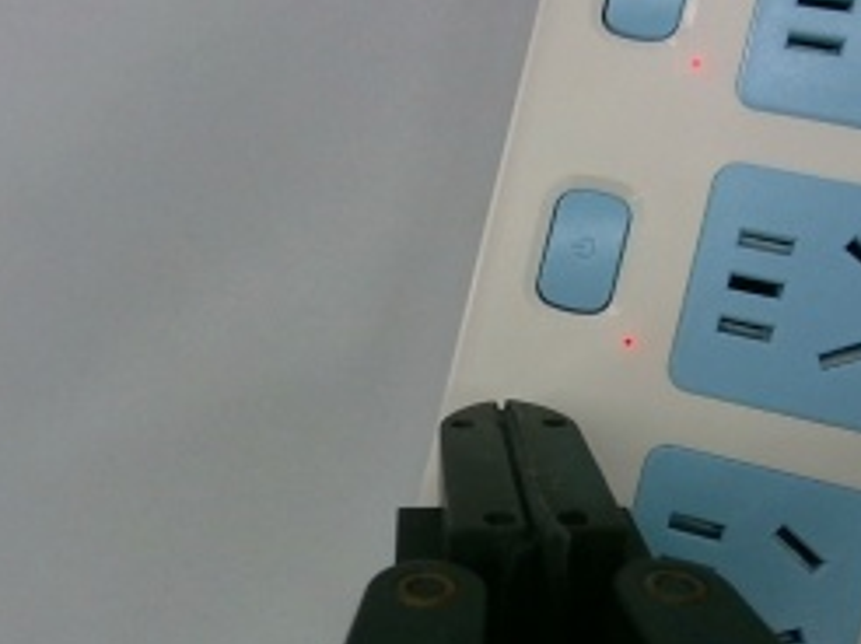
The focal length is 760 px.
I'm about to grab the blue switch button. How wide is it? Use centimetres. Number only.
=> 1.0
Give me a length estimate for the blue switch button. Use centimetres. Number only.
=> 1.8
